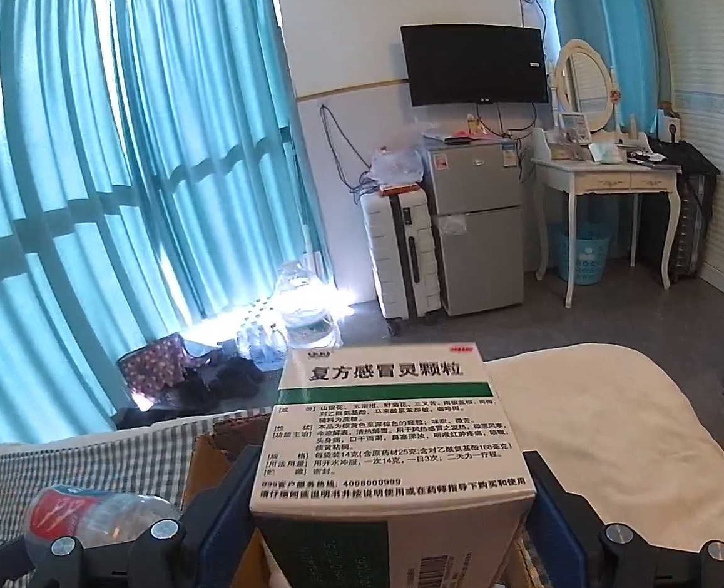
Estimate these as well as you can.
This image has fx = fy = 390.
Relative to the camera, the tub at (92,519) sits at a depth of 0.11 m.
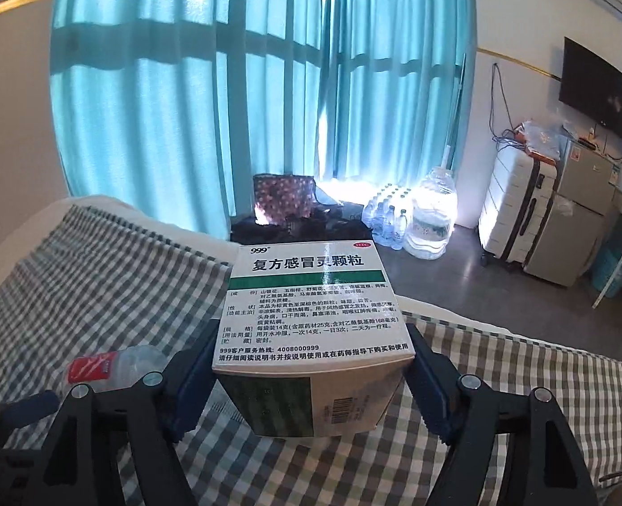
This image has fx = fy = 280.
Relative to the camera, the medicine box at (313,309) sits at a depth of 0.10 m.
